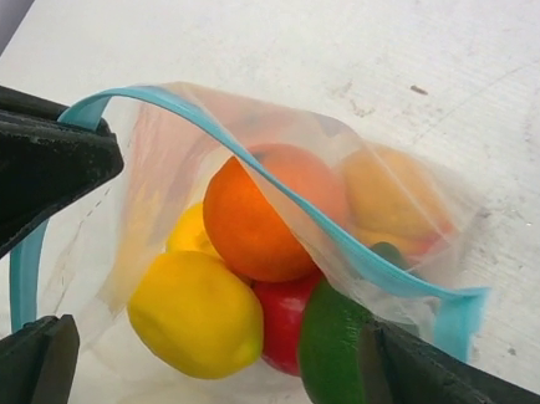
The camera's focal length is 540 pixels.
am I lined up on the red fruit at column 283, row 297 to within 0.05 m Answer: nope
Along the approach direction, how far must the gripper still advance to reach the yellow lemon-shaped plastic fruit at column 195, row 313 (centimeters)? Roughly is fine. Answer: Still 7 cm.
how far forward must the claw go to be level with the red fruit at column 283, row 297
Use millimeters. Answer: Around 86 mm to go.
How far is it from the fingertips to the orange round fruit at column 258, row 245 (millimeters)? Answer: Around 120 mm, I'd say.
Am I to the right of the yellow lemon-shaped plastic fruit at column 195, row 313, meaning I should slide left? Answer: yep
